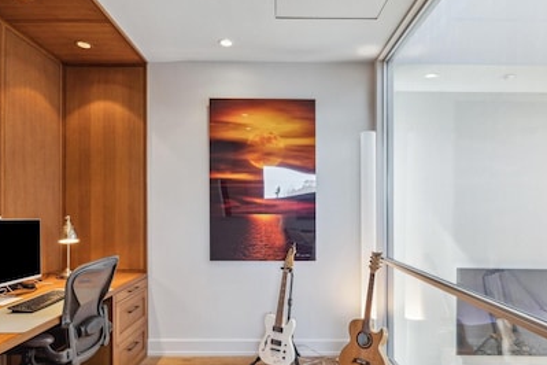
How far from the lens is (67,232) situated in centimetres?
259

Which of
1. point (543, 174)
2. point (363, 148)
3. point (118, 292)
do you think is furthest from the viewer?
point (363, 148)

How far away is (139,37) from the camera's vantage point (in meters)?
2.76

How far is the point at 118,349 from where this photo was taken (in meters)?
2.33

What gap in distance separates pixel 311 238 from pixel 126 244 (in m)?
1.62

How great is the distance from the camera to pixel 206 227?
3.06 meters

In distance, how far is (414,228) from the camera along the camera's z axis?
2628 mm

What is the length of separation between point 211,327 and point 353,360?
4.10 feet

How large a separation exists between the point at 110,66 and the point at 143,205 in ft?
4.03

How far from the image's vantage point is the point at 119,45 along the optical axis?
284 centimetres

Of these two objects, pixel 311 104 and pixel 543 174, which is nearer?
pixel 543 174

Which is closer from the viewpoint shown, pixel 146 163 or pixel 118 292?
pixel 118 292

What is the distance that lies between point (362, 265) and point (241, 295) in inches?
42.1

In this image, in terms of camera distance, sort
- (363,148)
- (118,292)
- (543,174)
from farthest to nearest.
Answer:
(363,148) > (118,292) > (543,174)

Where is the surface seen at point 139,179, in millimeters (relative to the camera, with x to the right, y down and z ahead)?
(-1172, -15, 3053)

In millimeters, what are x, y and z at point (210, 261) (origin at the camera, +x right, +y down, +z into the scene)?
(-559, 707, 3034)

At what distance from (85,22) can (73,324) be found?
1.98 meters

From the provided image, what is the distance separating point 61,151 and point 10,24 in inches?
38.2

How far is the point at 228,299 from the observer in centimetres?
299

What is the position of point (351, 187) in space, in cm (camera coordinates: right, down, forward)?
(68, 6, 313)

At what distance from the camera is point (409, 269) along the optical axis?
2325 millimetres

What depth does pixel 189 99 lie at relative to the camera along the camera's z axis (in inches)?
125

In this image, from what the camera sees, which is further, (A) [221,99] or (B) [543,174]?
(A) [221,99]
